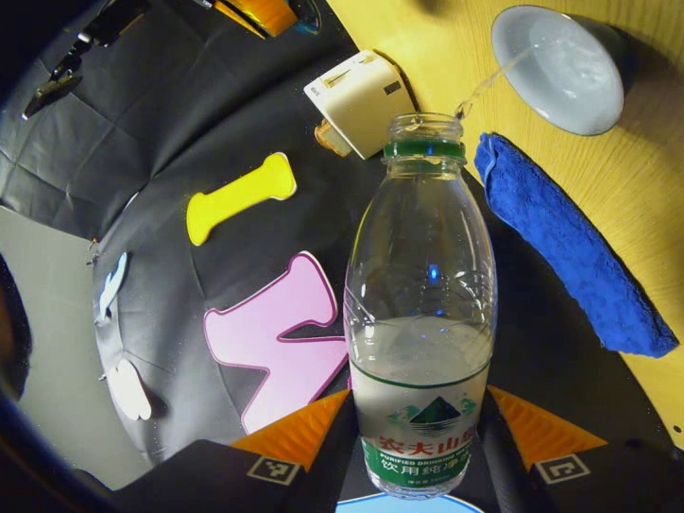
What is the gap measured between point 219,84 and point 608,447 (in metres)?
0.962

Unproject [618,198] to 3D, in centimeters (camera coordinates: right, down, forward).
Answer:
(21.2, -5.3, 16.3)

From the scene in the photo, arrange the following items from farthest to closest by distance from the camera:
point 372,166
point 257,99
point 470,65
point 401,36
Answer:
1. point 257,99
2. point 372,166
3. point 401,36
4. point 470,65

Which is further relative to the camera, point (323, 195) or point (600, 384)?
point (323, 195)

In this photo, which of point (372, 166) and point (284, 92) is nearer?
point (372, 166)

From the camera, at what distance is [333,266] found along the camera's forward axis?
526 millimetres

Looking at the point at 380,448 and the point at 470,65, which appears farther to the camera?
the point at 470,65

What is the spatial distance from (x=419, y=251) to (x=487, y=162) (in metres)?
0.348

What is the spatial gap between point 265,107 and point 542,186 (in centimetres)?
78.4

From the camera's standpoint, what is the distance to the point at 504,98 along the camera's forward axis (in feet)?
0.791

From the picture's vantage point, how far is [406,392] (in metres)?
0.093

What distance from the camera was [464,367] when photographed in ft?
0.296

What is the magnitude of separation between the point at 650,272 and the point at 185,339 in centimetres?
77.7

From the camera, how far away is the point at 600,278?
24.0 cm

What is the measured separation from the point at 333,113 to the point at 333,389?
517mm

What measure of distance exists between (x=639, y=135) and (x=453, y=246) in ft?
0.516

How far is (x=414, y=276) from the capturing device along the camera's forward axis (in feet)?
0.300

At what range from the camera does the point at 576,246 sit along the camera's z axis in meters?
0.266

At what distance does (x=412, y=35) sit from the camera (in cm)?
30.2

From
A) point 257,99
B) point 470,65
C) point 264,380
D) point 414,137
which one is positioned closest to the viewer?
point 414,137

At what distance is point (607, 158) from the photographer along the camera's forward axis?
0.147 metres

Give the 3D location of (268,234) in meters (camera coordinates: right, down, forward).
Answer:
(-0.150, -0.048, 0.606)

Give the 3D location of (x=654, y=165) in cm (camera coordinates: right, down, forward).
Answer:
(18.4, -6.6, 10.3)
